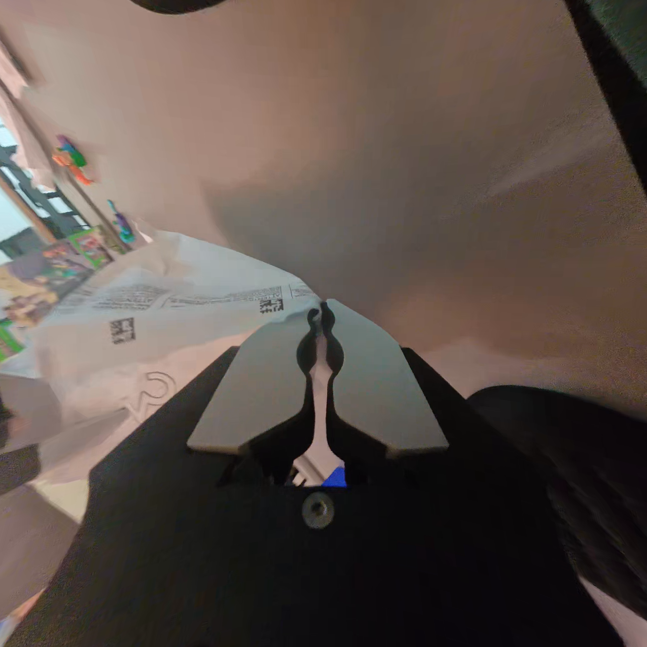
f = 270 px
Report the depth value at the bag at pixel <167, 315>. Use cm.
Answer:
12.4 centimetres
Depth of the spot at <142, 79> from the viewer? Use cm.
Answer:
18.4 centimetres
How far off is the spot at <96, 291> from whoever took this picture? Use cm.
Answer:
15.6 centimetres
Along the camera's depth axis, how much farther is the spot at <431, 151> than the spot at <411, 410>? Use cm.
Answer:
2.6 centimetres
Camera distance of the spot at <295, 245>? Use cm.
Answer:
18.3 centimetres
